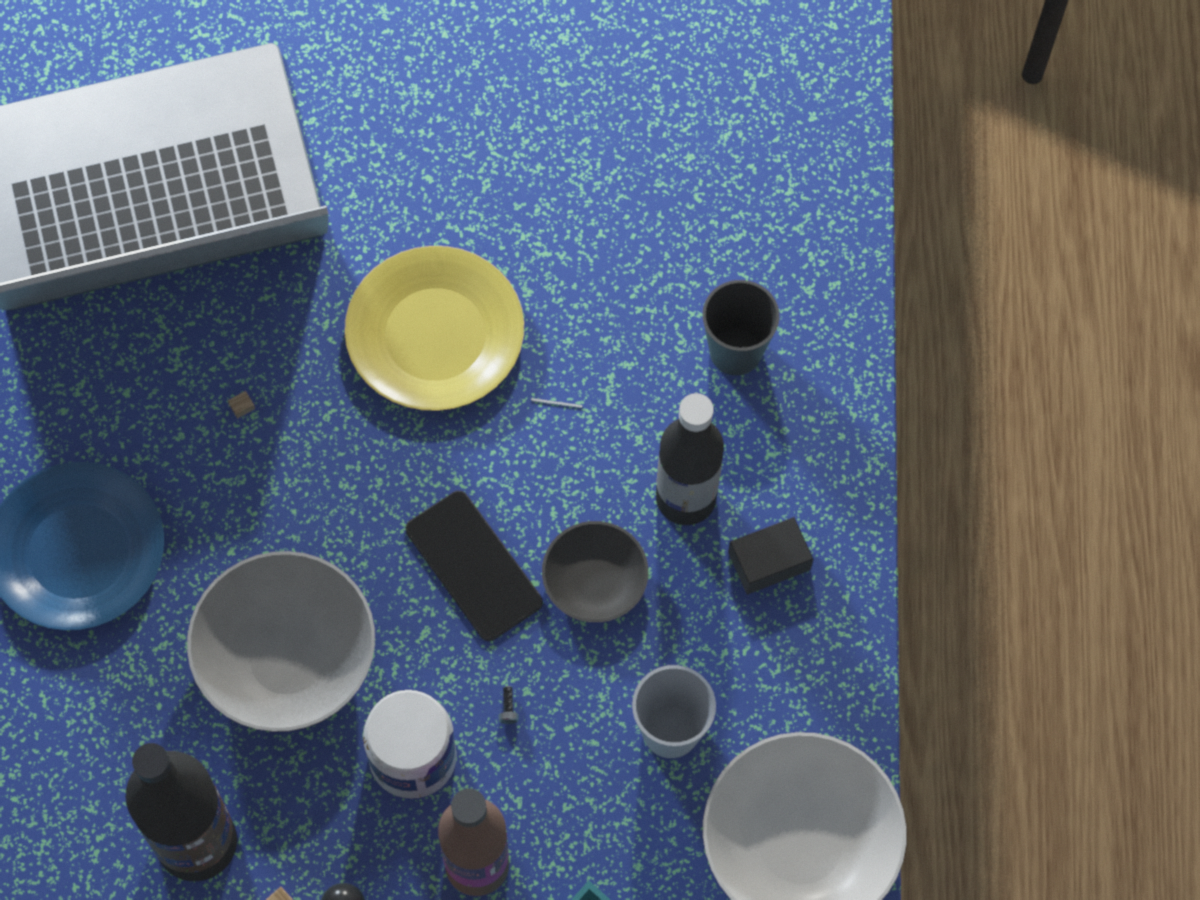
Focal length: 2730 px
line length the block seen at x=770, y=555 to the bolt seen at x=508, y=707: 0.29m
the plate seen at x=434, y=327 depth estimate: 2.73m
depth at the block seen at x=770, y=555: 2.61m
